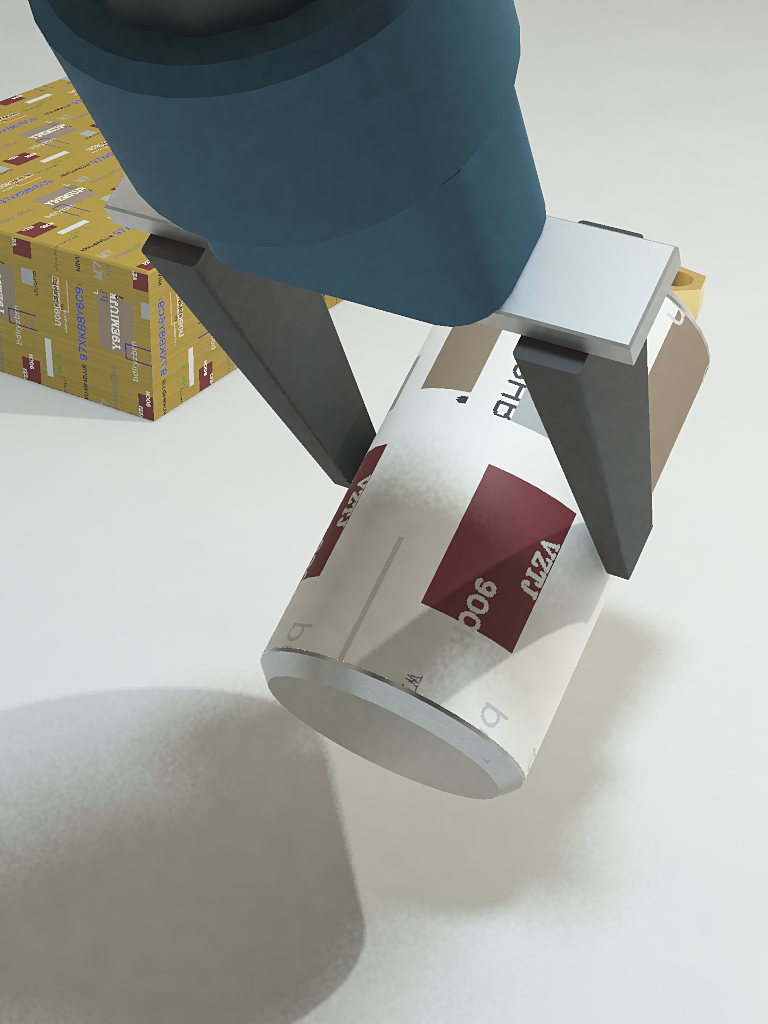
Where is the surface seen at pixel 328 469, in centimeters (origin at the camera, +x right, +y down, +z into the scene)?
(-1.3, -1.0, 40.4)

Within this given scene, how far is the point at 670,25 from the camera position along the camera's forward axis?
111.6 centimetres

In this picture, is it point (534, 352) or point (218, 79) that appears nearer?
point (218, 79)

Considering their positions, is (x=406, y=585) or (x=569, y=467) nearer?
(x=569, y=467)

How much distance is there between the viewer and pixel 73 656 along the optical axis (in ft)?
1.626

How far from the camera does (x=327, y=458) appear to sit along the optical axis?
1.299ft

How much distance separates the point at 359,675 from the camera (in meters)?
0.357

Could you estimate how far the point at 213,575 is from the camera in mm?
535

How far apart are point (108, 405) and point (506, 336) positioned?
0.275m

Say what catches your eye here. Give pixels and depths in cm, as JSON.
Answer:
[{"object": "can", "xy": [461, 568], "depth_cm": 36.4}]

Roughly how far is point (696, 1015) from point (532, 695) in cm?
8.6

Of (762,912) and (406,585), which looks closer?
(406,585)

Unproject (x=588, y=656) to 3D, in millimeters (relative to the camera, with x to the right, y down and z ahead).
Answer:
(61, 43, 504)

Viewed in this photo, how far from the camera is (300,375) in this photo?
36.9 centimetres

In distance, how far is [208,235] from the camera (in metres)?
0.260

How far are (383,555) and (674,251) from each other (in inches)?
4.29

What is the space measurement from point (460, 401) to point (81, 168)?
345 millimetres

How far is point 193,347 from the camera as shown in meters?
0.628
